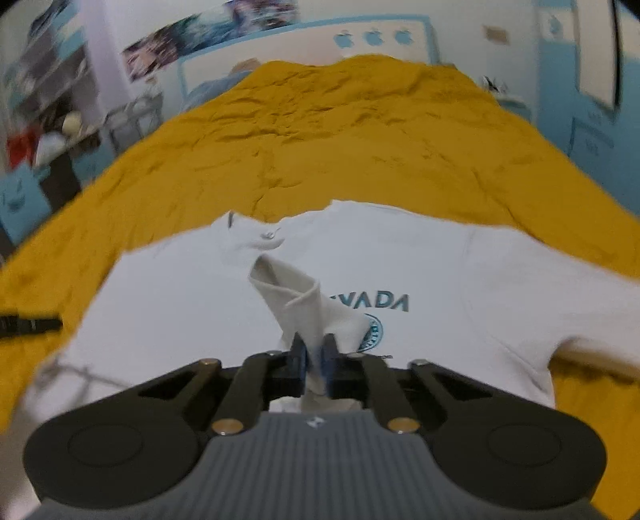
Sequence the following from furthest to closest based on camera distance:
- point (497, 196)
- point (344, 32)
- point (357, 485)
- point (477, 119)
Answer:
point (344, 32), point (477, 119), point (497, 196), point (357, 485)

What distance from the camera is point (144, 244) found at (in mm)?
443

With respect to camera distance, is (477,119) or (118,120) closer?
(477,119)

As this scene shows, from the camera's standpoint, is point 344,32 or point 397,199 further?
point 344,32

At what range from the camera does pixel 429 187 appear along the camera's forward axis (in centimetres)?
40.8

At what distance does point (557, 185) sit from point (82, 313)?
771 millimetres

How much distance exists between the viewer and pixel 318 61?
1.397 m

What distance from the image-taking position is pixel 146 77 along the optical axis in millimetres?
1541

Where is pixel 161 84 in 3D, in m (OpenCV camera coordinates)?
(-1.091, -1.299, 1.586)

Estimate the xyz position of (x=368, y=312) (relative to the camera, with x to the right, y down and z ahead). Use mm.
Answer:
(43, 36, 250)

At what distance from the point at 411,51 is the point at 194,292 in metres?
1.685

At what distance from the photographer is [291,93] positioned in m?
1.122

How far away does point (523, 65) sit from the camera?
1.163 m

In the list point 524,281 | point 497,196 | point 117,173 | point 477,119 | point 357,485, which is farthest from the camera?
point 117,173

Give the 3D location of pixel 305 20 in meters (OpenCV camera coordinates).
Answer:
(-0.073, -1.443, 1.280)

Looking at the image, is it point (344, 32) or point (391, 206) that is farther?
point (344, 32)

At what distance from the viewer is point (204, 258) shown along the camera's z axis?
357mm

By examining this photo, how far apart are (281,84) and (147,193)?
2.796 ft

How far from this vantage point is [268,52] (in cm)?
139.6

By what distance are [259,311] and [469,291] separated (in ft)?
0.628

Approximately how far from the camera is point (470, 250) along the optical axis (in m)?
0.274

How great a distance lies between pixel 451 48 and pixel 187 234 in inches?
69.33

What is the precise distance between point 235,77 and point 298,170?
3.707ft
